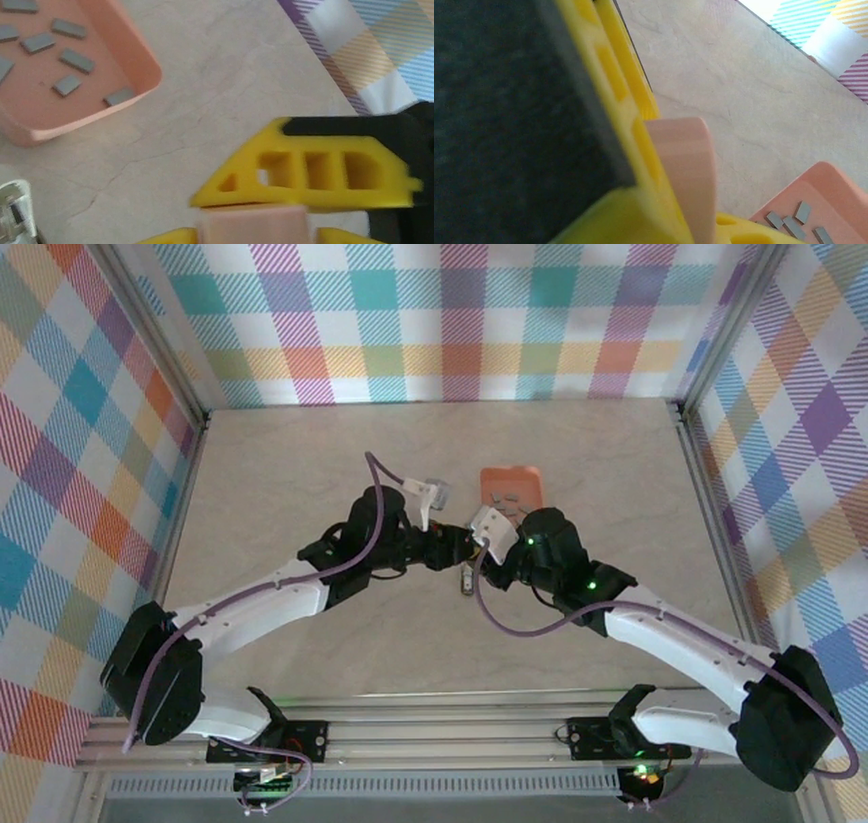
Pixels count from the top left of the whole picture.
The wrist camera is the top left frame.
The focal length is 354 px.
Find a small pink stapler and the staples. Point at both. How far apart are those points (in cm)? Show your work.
Small pink stapler: pixel (255, 233), depth ≈ 7.3 cm
Staples: pixel (39, 39), depth ≈ 29.7 cm
Gap in the image plane ≈ 20.2 cm
Depth gap = 29.7 − 7.3 = 22.4 cm
Straight-line distance = √(gap in the image plane² + depth gap²) = √(20.2² + 22.4²) = 30.2 cm
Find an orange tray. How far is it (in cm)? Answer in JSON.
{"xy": [142, 79], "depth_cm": 33.3}
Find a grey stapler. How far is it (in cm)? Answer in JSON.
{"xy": [9, 233], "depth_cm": 20.9}
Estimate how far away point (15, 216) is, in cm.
20.4
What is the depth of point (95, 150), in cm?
29.3
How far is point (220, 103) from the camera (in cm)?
41.3
